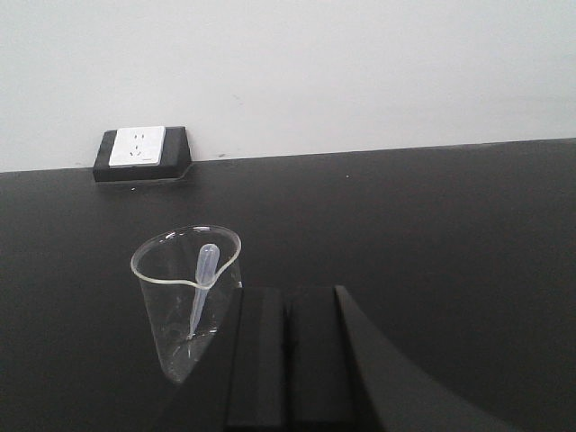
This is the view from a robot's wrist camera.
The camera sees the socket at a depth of 76.9 centimeters.
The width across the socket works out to 8.7 centimeters.
